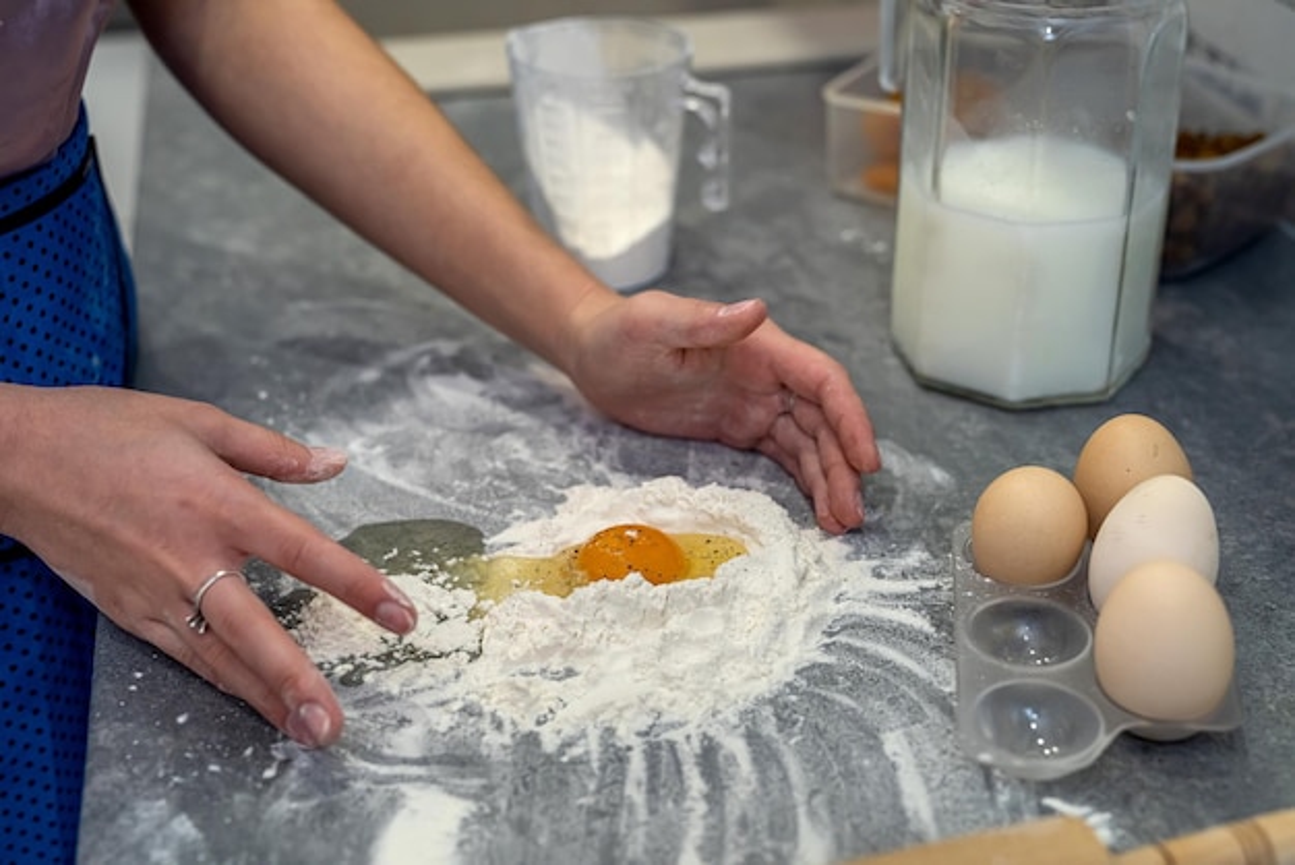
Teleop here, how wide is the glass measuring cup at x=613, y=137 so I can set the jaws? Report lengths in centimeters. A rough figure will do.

about 10cm

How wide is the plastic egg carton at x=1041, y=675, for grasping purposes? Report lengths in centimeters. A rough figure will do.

about 10cm

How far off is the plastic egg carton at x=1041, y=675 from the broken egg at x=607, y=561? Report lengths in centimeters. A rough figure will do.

about 18cm

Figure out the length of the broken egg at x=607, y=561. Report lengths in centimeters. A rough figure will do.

about 12cm

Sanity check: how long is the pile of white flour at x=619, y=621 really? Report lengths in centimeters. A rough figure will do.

about 23cm

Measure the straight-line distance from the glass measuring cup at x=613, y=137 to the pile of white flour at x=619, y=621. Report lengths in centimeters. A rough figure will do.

about 34cm

